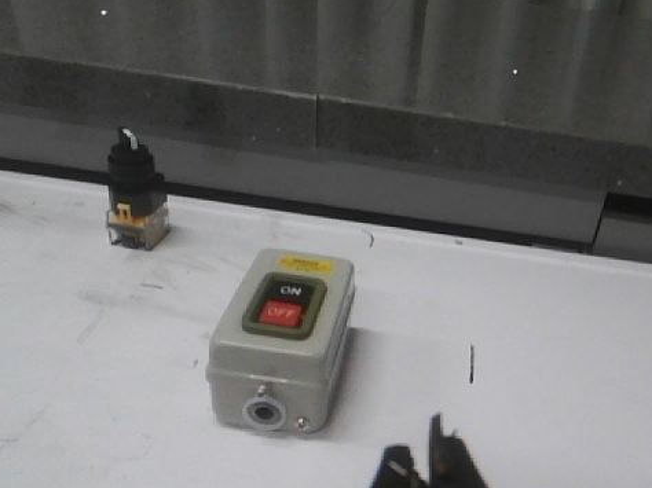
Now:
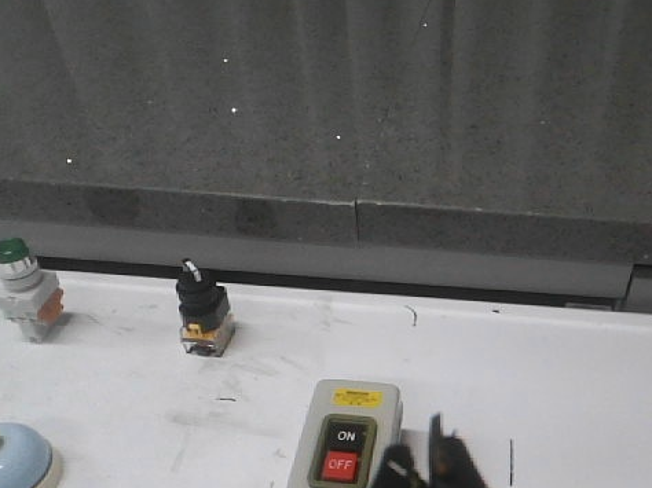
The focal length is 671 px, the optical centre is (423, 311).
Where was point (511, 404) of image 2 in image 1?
[472, 316]
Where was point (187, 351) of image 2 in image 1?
[112, 242]
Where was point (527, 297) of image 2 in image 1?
[492, 233]
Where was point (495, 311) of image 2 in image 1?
[459, 242]
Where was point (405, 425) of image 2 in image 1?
[354, 324]
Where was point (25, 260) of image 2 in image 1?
out of view
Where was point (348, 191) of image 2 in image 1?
[310, 89]
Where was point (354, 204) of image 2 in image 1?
[315, 98]
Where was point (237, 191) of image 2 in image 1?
[189, 77]
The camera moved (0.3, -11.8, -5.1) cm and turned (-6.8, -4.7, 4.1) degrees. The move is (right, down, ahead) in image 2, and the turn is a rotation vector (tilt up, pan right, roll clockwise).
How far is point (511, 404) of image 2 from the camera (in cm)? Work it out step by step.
In image 1: (472, 316)
Lens distortion: small
Corrected for the turn = (472, 316) rotated by (6.8, 4.7, -4.1) degrees = (526, 230)
Parallax in y = 230 - 404 = -174 px
Pixels from centre = 230 - 311 = -81 px
Depth = (focal length * move down - pixels from centre * move ahead) / parallax = (671 * (-11.8) - (-81) * (-5.1)) / (-174) = (-7917.8 - 413.1) / (-174) = -8330.9 / (-174) = 47.9 cm
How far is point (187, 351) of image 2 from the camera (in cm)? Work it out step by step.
In image 1: (112, 242)
Lens distortion: small
Corrected for the turn = (112, 242) rotated by (6.8, 4.7, -4.1) degrees = (165, 184)
Parallax in y = 184 - 351 = -167 px
Pixels from centre = 184 - 311 = -127 px
Depth = (focal length * move down - pixels from centre * move ahead) / parallax = (671 * (-11.8) - (-127) * (-5.1)) / (-167) = (-7917.8 - 647.7) / (-167) = -8565.5 / (-167) = 51.3 cm
